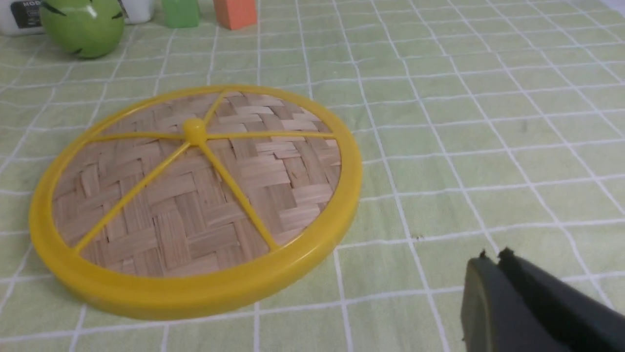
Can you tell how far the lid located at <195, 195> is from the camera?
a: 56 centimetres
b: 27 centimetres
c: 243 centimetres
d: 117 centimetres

b

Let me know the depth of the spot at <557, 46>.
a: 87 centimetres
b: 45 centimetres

b

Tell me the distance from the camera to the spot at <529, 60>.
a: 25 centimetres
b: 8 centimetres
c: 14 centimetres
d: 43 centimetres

d

